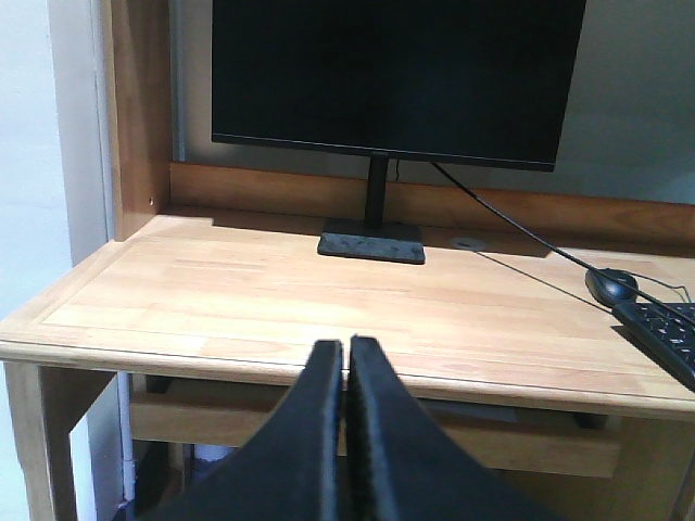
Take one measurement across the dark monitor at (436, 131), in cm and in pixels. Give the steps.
Actual size ≈ 54.5 cm
Edge pixels: (212, 131), (560, 131)
Size in pixels = 560 - 212 = 348 px
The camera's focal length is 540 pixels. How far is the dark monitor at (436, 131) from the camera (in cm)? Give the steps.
Depth = focal length · actual size / size in pixels = 540 · 54.5 / 348 = 84.6 cm
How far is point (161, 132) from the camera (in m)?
0.95
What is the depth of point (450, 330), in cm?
65.3
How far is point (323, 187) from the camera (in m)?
1.02
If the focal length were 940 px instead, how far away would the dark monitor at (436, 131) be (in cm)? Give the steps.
Depth = focal length · actual size / size in pixels = 940 · 54.5 / 348 = 147.2 cm
